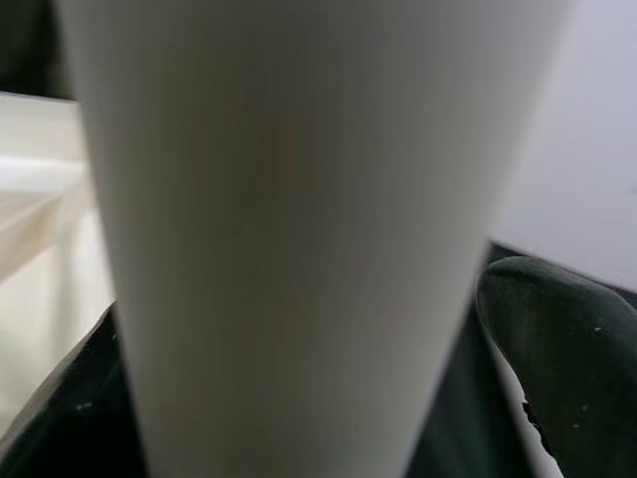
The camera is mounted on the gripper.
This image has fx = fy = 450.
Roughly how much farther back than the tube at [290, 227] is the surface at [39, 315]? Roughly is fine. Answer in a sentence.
Taking the tube at [290, 227] as the reference, the surface at [39, 315] is farther away by 9 inches.
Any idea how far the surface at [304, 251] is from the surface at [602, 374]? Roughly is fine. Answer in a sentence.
From the surface at [304, 251] to the surface at [602, 374] it is 2 inches.
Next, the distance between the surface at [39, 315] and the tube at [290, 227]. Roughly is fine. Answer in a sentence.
The tube at [290, 227] lies at a distance from the surface at [39, 315] of about 12 inches.
